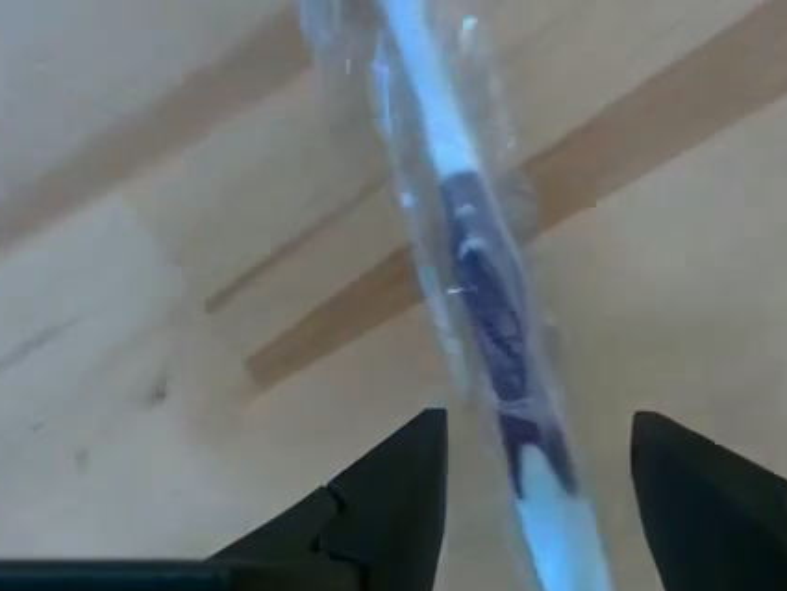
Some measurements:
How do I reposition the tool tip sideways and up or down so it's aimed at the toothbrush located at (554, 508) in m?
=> 0.004 to the right, 0.015 down
